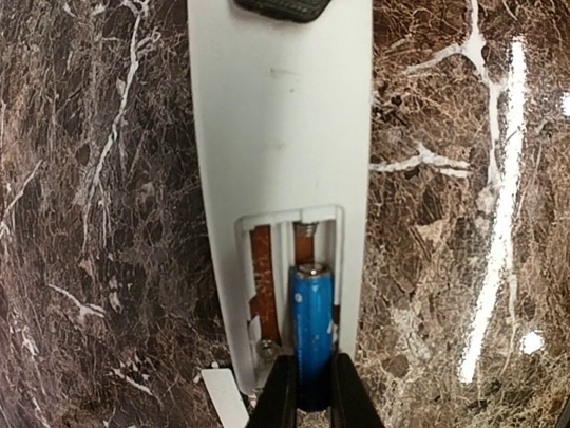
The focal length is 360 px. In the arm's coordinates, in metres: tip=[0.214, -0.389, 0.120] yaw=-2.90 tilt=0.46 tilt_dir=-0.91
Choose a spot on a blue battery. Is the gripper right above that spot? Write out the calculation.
Blue battery: pixel (312, 318)
Where the gripper would land: (314, 369)
Gap right in the picture ≈ 0.001 m
Gap up in the picture ≈ 0.020 m
Picture right, in the arm's axes = (cos(yaw), sin(yaw)) = (cos(-2.90), sin(-2.90)) = (-0.971, -0.239)
Picture up, in the arm's axes = (-sin(yaw), cos(yaw)) = (0.239, -0.971)
Move = gap right × picture right + gap up × picture up = 0.001 × (-0.971, -0.239) + 0.020 × (0.239, -0.971) = (0.004, -0.020) m
New position = tip + move = (0.214, -0.389) + (0.004, -0.020) = (0.218, -0.409) m
Length of the move = √(0.004² + (-0.020)²) = 0.02040 m
Lined up (within 0.02 m)? 0.02040 ≥ 0.02, so no
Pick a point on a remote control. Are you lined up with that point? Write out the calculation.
Remote control: pixel (283, 132)
Where the gripper would land: (314, 369)
Gap right in the picture ≈ 0.000 m
Gap up in the picture ≈ 0.063 m
Picture right, in the arm's axes = (cos(yaw), sin(yaw)) = (cos(-2.90), sin(-2.90)) = (-0.971, -0.239)
Picture up, in the arm's axes = (-sin(yaw), cos(yaw)) = (0.239, -0.971)
Move = gap right × picture right + gap up × picture up = 0.000 × (-0.971, -0.239) + 0.063 × (0.239, -0.971) = (0.015, -0.061) m
New position = tip + move = (0.214, -0.389) + (0.015, -0.061) = (0.229, -0.450) m
Length of the move = √(0.015² + (-0.061)²) = 0.063 m
Lined up (within 0.02 m)? 0.063 ≥ 0.02, so no
